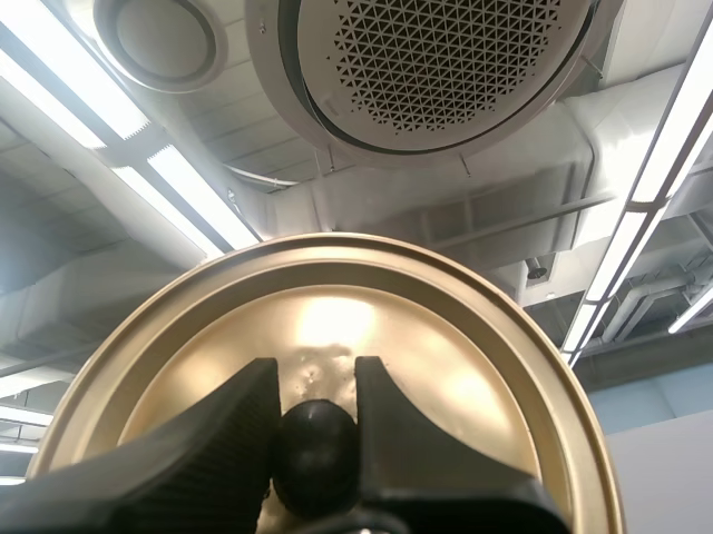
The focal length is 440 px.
In the comparison between the surface at (332, 83) and the surface at (587, 179), the closer to the camera is the surface at (332, 83).
In the comparison between the surface at (44, 200) and the surface at (104, 186), the closer to the camera is the surface at (104, 186).
The distance from the camera to the surface at (618, 228) is 2.13 meters.
The scene depth at the surface at (51, 320) is 2.32 meters.
In this image, the depth of the surface at (516, 220) is roughly 2.17 meters.
